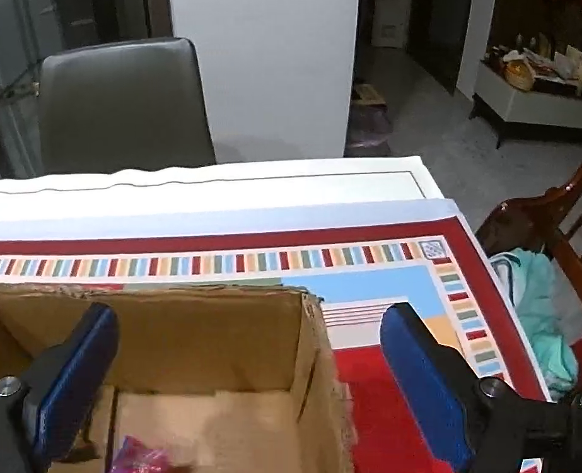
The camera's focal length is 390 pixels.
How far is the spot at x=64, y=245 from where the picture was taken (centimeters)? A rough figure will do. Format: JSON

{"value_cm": 43}

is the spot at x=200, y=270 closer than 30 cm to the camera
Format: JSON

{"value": false}

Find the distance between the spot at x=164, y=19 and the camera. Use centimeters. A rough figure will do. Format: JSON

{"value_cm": 103}

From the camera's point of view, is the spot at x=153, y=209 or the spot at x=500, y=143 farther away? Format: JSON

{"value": "spot at x=500, y=143"}

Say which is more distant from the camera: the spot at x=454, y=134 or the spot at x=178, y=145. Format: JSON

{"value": "spot at x=454, y=134"}

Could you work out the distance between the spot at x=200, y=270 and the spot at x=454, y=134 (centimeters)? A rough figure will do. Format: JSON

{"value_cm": 208}

